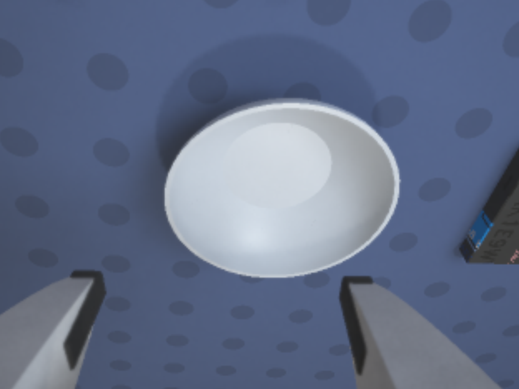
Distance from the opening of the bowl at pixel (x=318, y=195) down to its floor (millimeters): 31
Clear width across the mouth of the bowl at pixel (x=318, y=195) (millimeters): 118
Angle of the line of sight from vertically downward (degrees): 42
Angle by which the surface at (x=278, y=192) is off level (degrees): 0
